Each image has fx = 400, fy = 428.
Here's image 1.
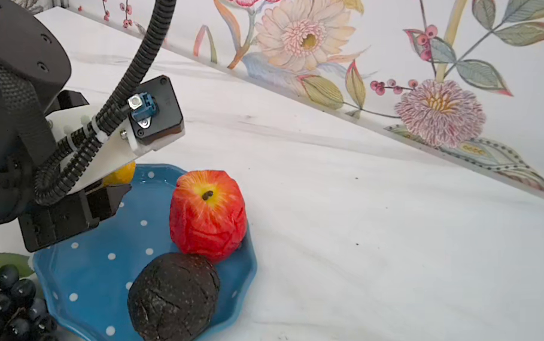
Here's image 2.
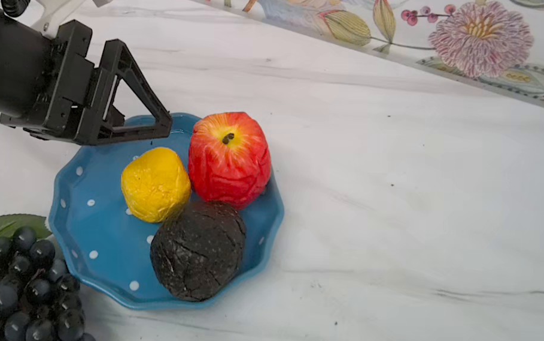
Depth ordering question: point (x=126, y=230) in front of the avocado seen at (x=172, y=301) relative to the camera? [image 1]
nope
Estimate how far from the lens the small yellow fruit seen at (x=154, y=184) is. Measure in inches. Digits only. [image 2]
11.8
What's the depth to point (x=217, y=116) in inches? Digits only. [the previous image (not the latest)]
21.8
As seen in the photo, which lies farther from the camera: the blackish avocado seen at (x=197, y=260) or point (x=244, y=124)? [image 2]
point (x=244, y=124)
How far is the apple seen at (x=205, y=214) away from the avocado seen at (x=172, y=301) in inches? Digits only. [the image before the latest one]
3.0
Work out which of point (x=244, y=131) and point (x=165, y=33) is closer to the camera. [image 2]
point (x=244, y=131)
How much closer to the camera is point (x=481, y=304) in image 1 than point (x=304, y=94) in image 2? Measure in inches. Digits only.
2.8
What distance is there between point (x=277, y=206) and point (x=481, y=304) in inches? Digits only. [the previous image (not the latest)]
7.2
